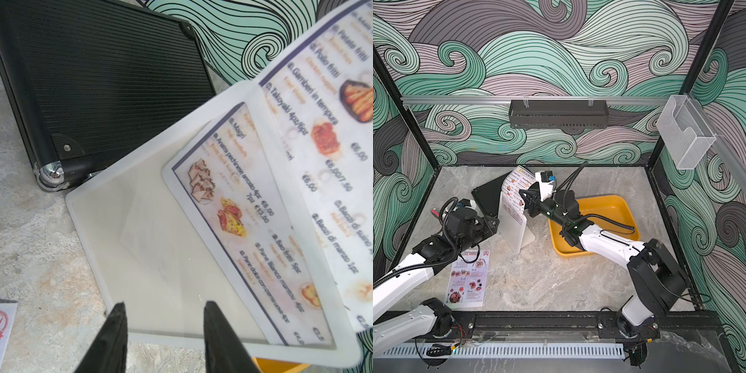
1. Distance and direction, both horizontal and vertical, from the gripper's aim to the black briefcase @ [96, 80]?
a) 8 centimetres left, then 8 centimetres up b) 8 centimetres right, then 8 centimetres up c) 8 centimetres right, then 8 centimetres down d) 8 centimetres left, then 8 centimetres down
a)
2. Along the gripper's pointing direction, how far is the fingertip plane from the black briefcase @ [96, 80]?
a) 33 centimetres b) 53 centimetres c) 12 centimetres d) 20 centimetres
d)
